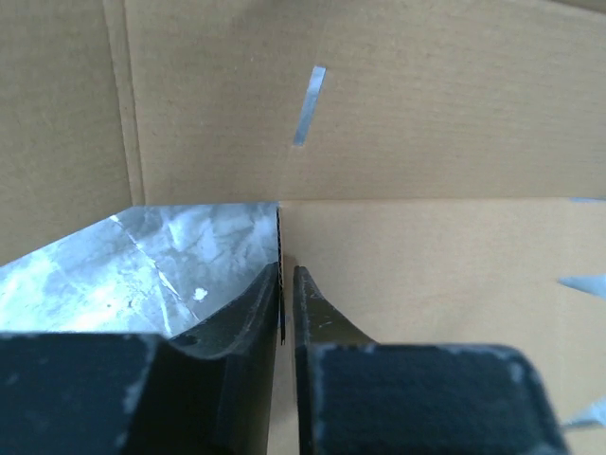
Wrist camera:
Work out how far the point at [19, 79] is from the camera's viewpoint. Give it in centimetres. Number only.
9.3
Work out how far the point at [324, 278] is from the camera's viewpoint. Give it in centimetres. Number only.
17.3
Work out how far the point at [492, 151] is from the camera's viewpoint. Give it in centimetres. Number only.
16.0
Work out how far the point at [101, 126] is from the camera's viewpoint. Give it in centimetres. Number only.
11.0
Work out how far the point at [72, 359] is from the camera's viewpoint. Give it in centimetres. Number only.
3.3
